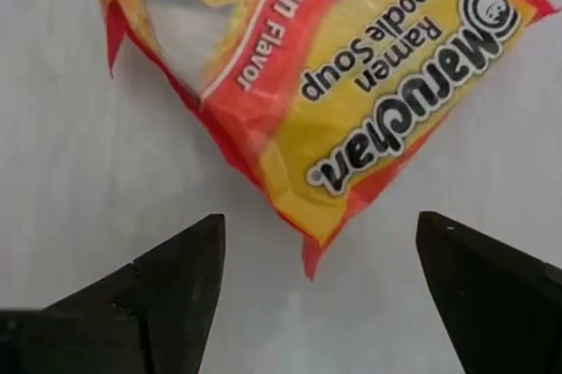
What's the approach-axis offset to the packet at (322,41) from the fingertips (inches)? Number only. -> 1.1
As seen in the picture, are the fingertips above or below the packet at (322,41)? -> below
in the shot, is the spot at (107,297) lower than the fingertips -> yes
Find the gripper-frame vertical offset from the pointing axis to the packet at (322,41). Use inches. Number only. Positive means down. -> -1.9
